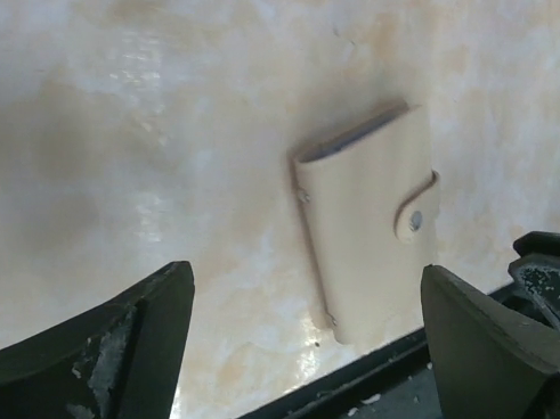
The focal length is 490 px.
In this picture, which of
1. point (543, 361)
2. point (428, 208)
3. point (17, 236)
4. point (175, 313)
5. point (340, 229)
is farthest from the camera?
point (428, 208)

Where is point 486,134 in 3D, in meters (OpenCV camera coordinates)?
(0.130, -0.047, 0.303)

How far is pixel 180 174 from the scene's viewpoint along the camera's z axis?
0.18 metres

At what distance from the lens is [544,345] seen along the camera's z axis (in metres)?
0.08

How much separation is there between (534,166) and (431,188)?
144mm

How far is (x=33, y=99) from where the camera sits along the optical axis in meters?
0.15

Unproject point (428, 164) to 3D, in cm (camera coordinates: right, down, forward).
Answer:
(7.7, -2.3, 25.3)

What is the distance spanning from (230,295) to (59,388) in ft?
0.46

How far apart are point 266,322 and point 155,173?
93 millimetres

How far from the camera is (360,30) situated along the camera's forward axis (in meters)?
0.22

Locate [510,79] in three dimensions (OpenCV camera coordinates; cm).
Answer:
(14.5, -8.2, 30.3)

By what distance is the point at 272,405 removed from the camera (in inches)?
9.96

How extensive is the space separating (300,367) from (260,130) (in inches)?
5.03

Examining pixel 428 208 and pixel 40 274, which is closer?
pixel 40 274

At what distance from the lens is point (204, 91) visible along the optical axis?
7.06 inches

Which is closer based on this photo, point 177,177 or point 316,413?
point 177,177

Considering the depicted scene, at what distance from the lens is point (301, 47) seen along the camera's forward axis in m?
0.20

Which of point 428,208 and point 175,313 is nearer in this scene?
point 175,313

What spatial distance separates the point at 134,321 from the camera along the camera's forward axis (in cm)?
10.2

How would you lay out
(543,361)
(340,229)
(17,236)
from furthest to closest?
(340,229), (17,236), (543,361)

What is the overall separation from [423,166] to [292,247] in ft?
0.27

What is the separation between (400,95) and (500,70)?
0.304ft

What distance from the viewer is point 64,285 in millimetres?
168
